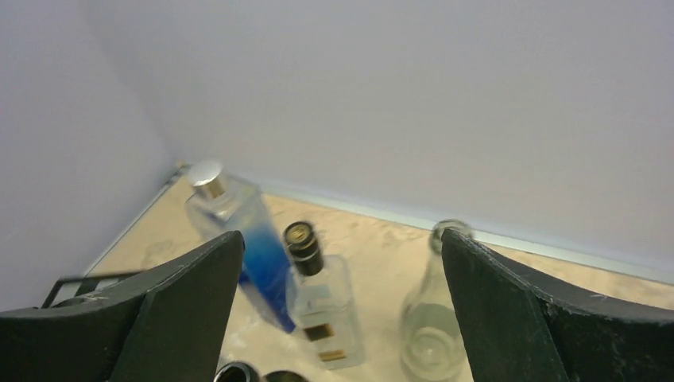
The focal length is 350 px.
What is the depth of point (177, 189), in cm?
77.8
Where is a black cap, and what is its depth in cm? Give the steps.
Pixel: (300, 239)
Endpoints: (289, 253), (318, 243)
Span in the image = √((318 − 289)² + (253 − 243)²) = 31 px
Actual span ≈ 2.6 cm
Depth = focal length × actual span / span in the image = 350 × 2.6 / 31 = 29.4 cm
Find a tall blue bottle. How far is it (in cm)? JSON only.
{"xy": [226, 207], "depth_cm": 33.1}
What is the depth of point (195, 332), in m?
0.098
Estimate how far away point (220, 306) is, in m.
0.114
